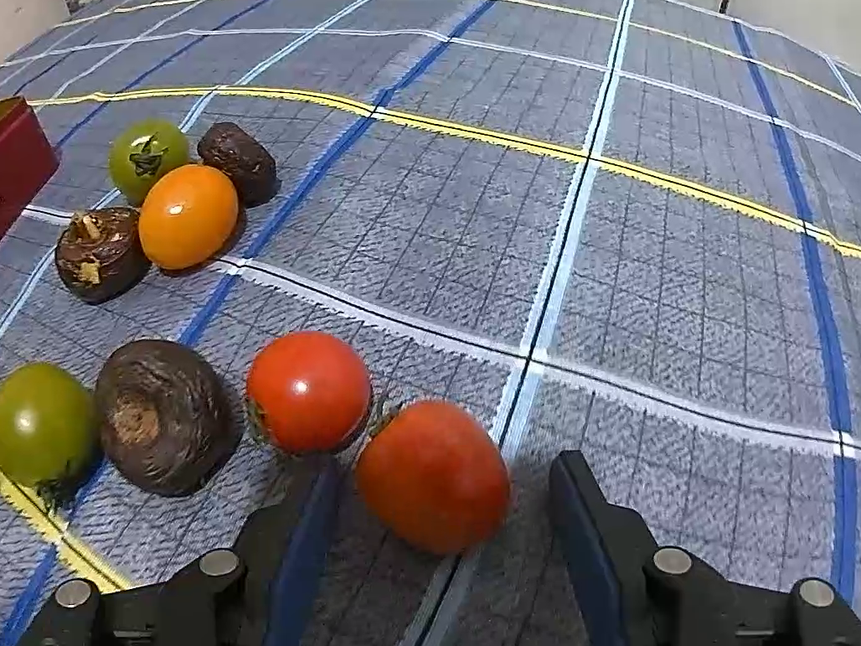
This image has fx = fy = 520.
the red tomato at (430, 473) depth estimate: 10.0 centimeters
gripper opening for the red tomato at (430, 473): 3.3 centimeters
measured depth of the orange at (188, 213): 15.5 centimeters
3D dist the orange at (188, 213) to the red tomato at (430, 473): 12.1 centimeters
